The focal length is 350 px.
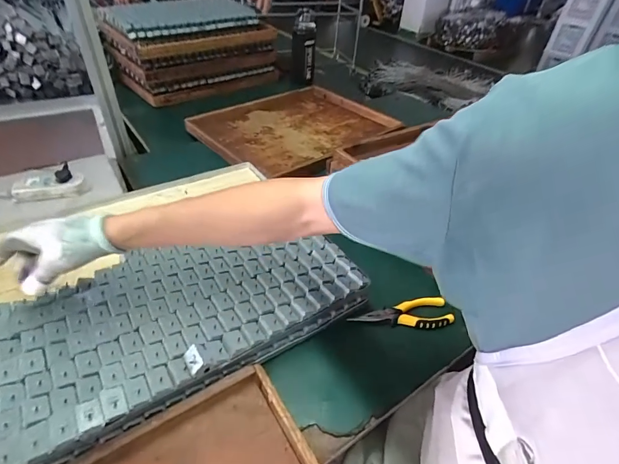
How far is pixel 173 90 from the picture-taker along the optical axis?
1.064 m

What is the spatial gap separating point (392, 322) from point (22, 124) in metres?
1.196

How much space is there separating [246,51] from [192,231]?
3.257 ft

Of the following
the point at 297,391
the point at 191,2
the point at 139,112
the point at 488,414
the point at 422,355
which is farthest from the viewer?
the point at 191,2

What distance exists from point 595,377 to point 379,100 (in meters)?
1.177

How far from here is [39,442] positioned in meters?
0.330

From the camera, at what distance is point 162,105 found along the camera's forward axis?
105.5cm

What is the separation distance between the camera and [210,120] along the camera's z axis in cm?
96.5

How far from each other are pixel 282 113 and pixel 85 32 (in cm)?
54.0

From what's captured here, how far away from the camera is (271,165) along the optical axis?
0.840 meters

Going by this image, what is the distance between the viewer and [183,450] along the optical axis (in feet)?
1.271

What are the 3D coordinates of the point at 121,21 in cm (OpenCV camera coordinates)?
(-51.9, -58.0, 94.7)

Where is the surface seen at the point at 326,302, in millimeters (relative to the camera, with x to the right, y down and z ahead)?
(23, 98, 492)

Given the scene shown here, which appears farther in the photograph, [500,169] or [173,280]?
[173,280]

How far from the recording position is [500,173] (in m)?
0.212

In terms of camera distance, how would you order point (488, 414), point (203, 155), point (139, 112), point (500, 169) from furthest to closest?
point (139, 112) → point (203, 155) → point (488, 414) → point (500, 169)

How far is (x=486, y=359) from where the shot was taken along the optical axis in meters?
0.310

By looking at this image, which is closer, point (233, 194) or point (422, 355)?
point (233, 194)

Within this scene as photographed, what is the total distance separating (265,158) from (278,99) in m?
0.309

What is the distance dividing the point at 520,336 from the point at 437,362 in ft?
0.911

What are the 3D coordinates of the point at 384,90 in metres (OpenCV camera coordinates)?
(0.517, -0.983, 2.454)

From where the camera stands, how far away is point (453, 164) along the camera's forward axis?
0.232 metres
